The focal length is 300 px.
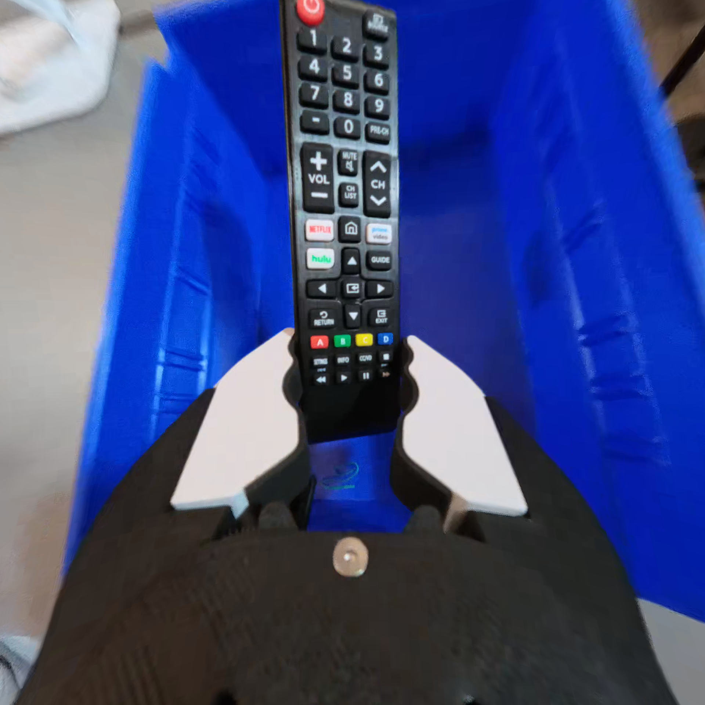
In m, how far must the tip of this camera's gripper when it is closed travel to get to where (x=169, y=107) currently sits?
0.164

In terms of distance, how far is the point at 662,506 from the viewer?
101 millimetres

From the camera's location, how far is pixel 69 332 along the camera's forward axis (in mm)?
262

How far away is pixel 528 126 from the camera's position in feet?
0.561

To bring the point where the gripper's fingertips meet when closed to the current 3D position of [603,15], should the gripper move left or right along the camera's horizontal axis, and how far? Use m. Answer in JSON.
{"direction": "right", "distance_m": 0.098}

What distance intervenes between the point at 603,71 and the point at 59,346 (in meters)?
0.399

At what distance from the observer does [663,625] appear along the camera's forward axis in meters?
0.149

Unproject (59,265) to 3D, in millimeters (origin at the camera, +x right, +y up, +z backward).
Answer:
(-279, 83, -282)

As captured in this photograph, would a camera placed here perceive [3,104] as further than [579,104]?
Yes

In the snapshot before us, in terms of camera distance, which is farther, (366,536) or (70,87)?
(70,87)

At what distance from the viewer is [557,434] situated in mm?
157

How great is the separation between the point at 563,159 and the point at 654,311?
0.090 meters

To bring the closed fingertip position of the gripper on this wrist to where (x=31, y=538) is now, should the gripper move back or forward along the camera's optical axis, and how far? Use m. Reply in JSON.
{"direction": "forward", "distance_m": 0.081}

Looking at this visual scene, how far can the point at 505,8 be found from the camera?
0.530 ft

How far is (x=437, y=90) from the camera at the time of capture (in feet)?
0.654

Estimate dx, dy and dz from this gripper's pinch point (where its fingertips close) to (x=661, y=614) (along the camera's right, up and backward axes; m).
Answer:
(0.158, -0.140, -0.005)

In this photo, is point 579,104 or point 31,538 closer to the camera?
point 579,104

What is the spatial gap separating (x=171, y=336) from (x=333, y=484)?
0.423 feet

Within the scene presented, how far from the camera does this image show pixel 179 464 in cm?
6.9

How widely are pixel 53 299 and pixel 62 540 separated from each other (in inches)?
8.12

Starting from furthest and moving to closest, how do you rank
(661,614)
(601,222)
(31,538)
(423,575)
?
1. (31,538)
2. (661,614)
3. (601,222)
4. (423,575)

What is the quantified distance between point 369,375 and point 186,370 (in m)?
0.102

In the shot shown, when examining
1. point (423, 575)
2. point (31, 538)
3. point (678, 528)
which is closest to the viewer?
point (423, 575)

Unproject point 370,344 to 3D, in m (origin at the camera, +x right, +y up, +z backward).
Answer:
(0.008, 0.003, -0.123)

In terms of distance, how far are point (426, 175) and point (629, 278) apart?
0.544 feet

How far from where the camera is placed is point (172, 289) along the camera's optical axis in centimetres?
15.4

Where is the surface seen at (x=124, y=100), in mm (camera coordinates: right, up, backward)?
(-244, 269, -316)
